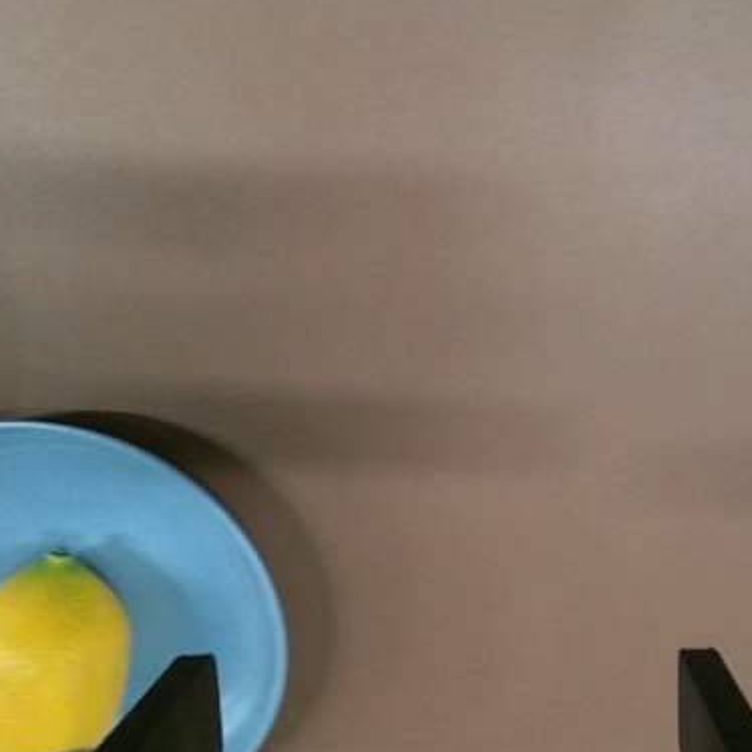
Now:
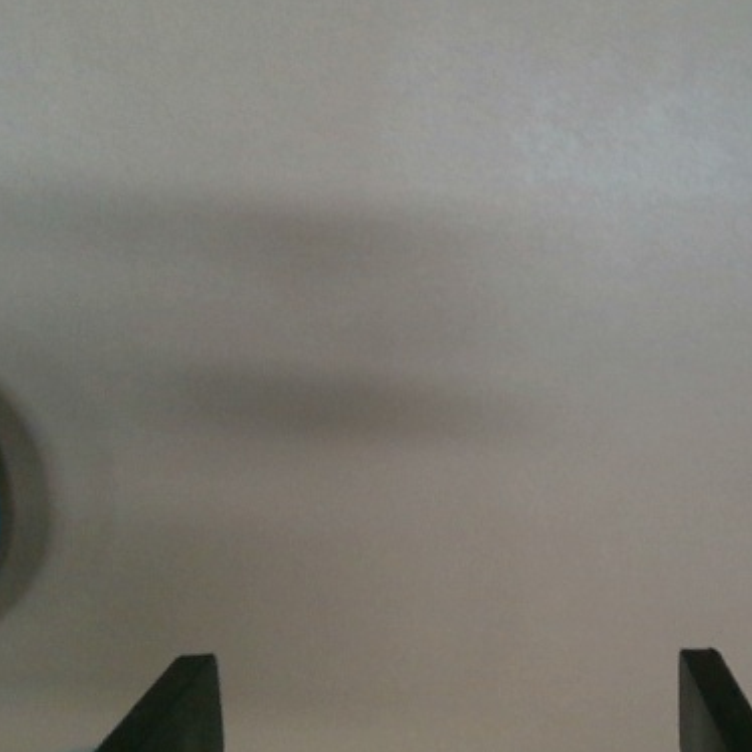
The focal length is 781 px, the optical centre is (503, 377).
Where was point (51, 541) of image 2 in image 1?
[333, 671]
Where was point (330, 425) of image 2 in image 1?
[691, 519]
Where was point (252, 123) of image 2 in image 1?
[621, 144]
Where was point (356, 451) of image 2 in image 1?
[721, 549]
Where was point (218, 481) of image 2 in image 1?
[545, 592]
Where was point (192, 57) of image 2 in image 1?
[547, 59]
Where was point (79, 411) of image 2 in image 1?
[376, 515]
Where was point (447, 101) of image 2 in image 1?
out of view
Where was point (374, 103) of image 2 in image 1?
out of view
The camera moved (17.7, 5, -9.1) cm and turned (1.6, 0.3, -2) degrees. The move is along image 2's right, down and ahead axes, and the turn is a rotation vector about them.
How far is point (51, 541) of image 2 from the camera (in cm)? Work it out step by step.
Match in image 1: (333, 671)
Lens distortion: small
Corrected for the turn = (333, 671) rotated by (-1.6, -0.3, 2) degrees = (316, 690)
Disparity in x = 316 - 51 = 265 px
Pixels from centre = 316 - 503 = -187 px
Depth = (focal length * move right - pixels from centre * move ahead) / disparity = (781 * 17.7 - (-187) * (-9.1)) / 265 = (13823.7 - 1701.7) / 265 = 12122 / 265 = 45.7 cm
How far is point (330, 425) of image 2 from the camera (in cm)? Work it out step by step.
Match in image 1: (691, 519)
Lens distortion: small
Corrected for the turn = (691, 519) rotated by (-1.6, -0.3, 2) degrees = (682, 548)
Disparity in x = 682 - 330 = 352 px
Pixels from centre = 682 - 503 = 179 px
Depth = (focal length * move right - pixels from centre * move ahead) / disparity = (781 * 17.7 - 179 * (-9.1)) / 352 = (13823.7 - (-1628.9)) / 352 = 15452.6 / 352 = 43.9 cm
